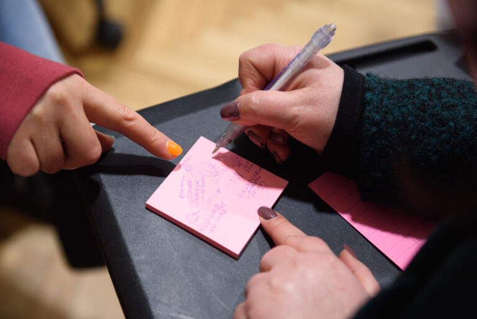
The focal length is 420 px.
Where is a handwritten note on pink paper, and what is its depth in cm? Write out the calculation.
Position in the image: (217, 196)
Endpoints: (157, 189), (274, 203)
Size in the image = sqrt((274 - 157)^2 + (203 - 189)^2) = 118 px
Actual size: about 8.1 cm
Distance from the camera = focal length * actual size / size in the image = 420 * 8.1 / 118 = 28.8 cm
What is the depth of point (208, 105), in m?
0.334
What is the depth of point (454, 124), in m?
0.262
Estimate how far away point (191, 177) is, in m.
0.292
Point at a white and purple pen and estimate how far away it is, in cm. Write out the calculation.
Position in the image: (285, 76)
Endpoints: (212, 153), (333, 25)
Size in the image = sqrt((333 - 212)^2 + (153 - 25)^2) = 176 px
Actual size: about 12.3 cm
Distance from the camera = focal length * actual size / size in the image = 420 * 12.3 / 176 = 29.4 cm
